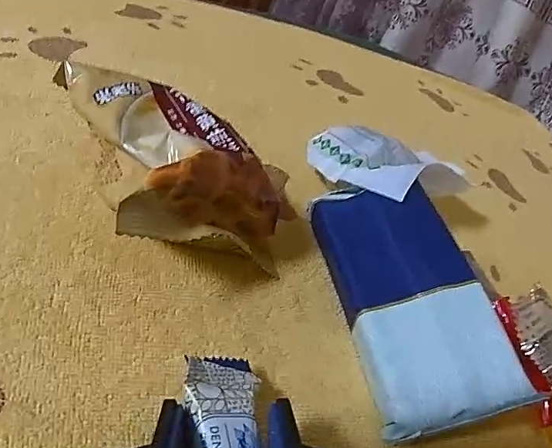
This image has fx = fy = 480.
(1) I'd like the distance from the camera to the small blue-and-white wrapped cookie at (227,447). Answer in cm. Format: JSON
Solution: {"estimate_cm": 10.9}
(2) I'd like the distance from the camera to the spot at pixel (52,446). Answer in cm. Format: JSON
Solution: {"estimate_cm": 10.8}
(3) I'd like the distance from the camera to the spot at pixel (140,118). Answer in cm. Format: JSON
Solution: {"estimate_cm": 17.2}
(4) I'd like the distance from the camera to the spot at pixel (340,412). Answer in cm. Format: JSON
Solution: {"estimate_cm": 15.2}
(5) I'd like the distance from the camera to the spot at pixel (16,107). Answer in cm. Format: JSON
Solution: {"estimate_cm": 21.6}
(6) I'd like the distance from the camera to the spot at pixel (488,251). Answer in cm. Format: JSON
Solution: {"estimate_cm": 27.7}
